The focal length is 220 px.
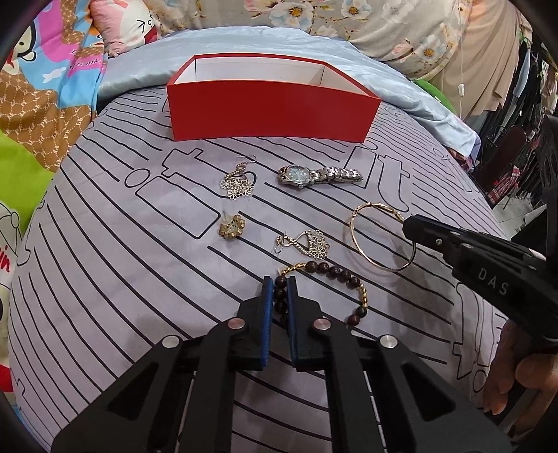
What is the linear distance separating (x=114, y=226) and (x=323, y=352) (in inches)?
6.39

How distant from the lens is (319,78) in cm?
31.7

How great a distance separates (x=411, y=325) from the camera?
0.405 ft

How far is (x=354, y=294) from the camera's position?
0.134 m

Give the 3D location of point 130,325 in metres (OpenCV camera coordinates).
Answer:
(-0.090, 0.061, 0.097)

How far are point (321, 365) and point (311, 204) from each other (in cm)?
12.7

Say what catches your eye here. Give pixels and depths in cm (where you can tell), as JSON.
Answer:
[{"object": "beaded bracelet", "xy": [323, 270]}, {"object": "stud earring", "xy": [230, 227], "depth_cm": 14.7}, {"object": "grey striped bedsheet", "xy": [140, 279], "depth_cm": 11.5}]

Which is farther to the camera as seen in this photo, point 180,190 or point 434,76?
point 434,76

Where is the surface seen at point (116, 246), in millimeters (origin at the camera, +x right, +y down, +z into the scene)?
(-118, 15, 122)

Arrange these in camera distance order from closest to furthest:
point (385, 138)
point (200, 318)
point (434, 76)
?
point (200, 318) < point (385, 138) < point (434, 76)

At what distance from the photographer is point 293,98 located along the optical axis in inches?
7.20

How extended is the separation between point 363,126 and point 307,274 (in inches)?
7.61

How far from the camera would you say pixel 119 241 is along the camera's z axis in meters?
0.124

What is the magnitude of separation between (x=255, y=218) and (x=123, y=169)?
0.472 ft

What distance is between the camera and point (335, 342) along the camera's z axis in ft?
0.217

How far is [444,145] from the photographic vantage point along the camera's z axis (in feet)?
1.477

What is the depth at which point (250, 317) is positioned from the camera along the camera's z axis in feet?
0.284

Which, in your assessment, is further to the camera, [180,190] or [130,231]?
[180,190]
